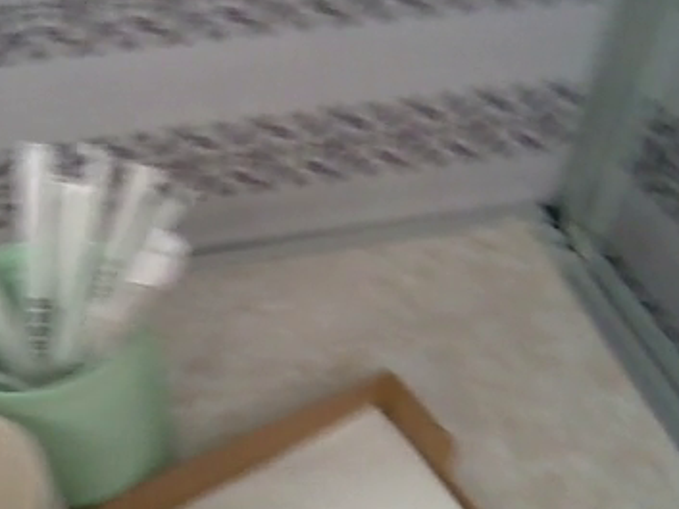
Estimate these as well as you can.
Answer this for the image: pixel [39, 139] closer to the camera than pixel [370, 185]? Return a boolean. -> True
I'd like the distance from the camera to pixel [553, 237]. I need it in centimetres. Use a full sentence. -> The camera is separated from pixel [553, 237] by 67.9 centimetres.
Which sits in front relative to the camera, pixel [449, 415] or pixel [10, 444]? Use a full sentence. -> Of pixel [449, 415] and pixel [10, 444], nearest the camera position is pixel [10, 444].
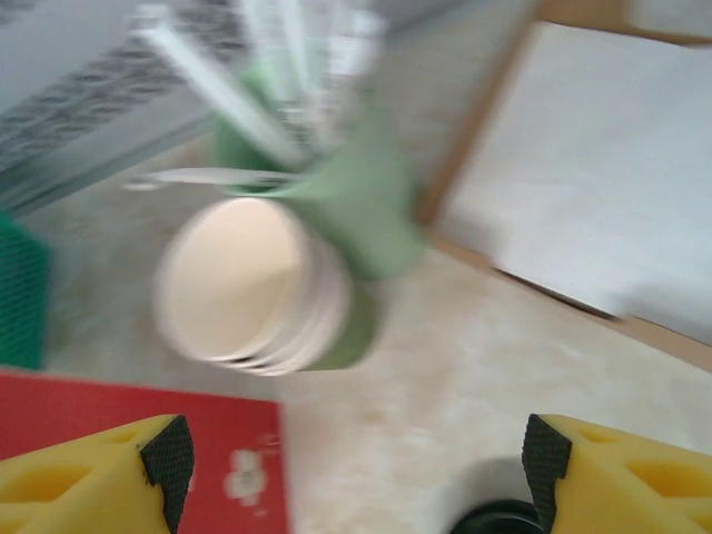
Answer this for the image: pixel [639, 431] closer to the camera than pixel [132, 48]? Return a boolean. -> True
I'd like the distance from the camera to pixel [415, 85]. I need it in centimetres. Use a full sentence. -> The camera is separated from pixel [415, 85] by 41.2 centimetres.
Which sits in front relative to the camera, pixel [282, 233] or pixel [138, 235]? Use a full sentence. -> Of pixel [282, 233] and pixel [138, 235], nearest the camera position is pixel [282, 233].
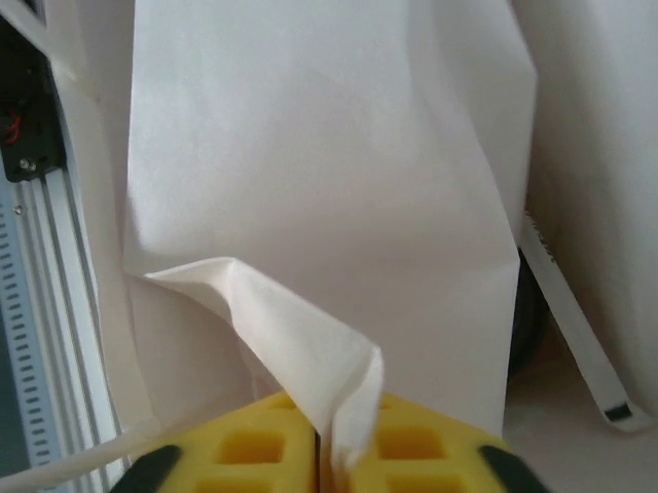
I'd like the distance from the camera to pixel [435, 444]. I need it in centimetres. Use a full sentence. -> The camera is separated from pixel [435, 444] by 7.0 centimetres.
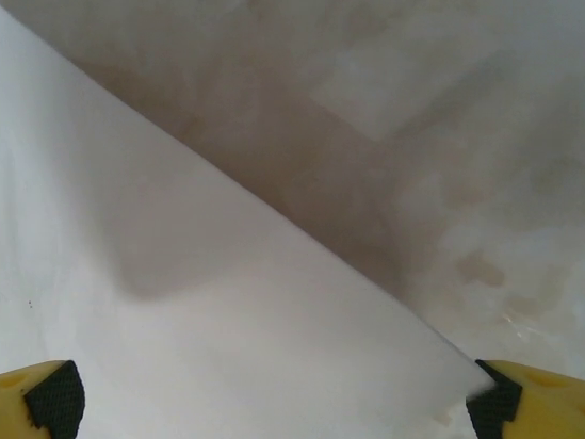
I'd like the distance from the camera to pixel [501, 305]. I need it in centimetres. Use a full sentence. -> The camera is separated from pixel [501, 305] by 12.9 centimetres.
